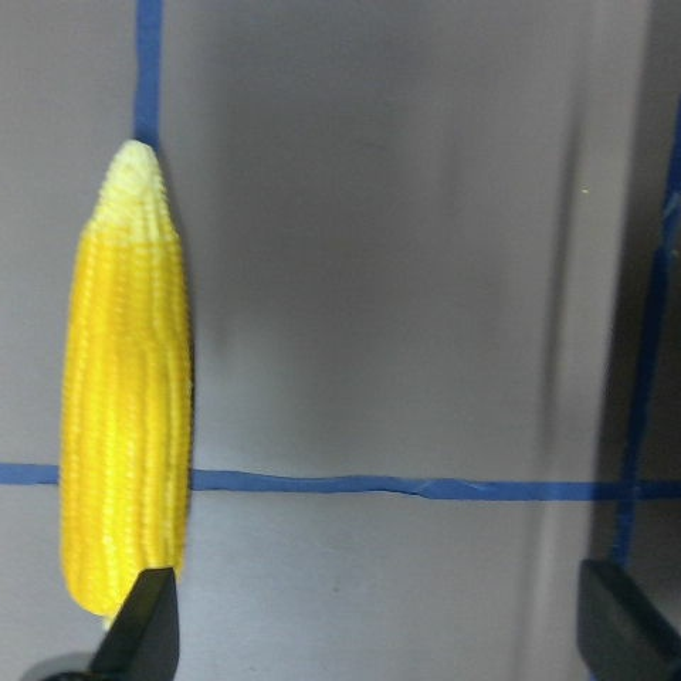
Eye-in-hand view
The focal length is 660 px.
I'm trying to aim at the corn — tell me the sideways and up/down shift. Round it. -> To aim the arm at the corn, jog it 8 cm left and 3 cm up.
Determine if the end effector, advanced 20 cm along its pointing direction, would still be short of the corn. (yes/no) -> no
